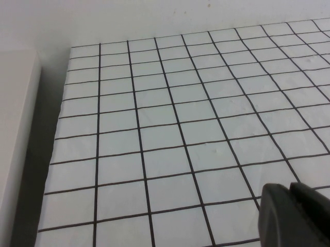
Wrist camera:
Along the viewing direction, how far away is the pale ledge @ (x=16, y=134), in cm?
~41.2 cm
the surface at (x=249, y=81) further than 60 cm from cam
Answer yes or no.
no
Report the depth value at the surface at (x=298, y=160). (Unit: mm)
~354 mm
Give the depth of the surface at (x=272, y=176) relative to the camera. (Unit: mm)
~344 mm
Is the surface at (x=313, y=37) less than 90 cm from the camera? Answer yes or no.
yes
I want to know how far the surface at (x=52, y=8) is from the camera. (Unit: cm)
~53.6 cm
